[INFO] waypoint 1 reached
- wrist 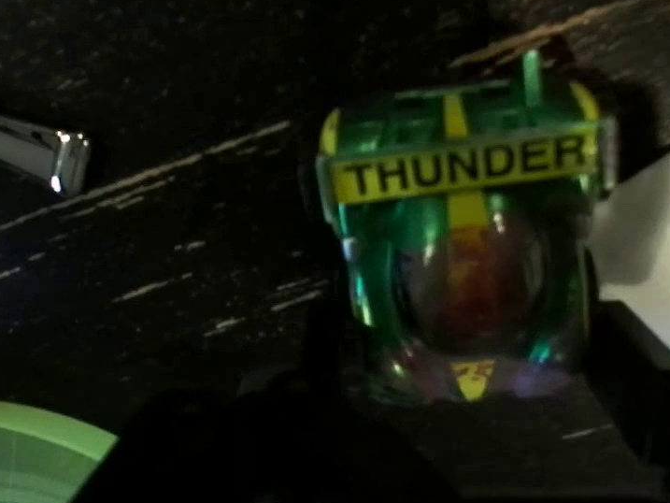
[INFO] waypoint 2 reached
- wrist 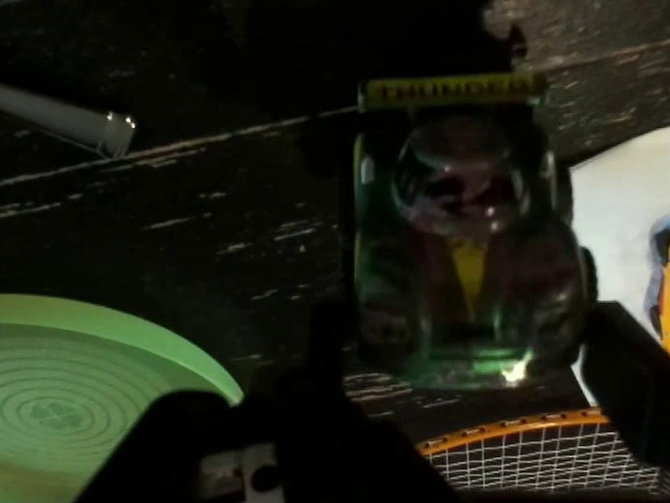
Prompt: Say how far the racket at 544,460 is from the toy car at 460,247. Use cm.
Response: Around 24.3 centimeters

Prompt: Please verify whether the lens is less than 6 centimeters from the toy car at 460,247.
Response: No

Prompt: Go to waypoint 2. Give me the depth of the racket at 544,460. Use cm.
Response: Around 35.5 centimeters

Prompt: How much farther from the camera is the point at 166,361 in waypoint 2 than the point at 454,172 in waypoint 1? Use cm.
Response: 14.5 centimeters

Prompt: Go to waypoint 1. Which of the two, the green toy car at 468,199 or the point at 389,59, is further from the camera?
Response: The point at 389,59

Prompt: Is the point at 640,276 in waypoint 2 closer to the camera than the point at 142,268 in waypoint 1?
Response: No

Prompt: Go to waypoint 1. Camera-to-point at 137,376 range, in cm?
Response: Around 20.0 centimeters

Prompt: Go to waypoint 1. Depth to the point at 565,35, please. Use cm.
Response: Around 15.2 centimeters

